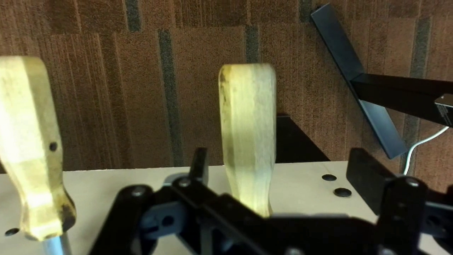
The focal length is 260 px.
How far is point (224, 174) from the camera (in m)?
0.43
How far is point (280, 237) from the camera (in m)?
0.07
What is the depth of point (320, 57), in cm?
95.9
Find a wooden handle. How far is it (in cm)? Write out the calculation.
Location: (249, 135)
Endpoints: (221, 140), (276, 140)
Apparent size = 276 − 221 = 55 px
Physical size ≈ 3.5 cm
Depth = focal length × physical size / apparent size = 260 × 3.5 / 55 = 16.5 cm
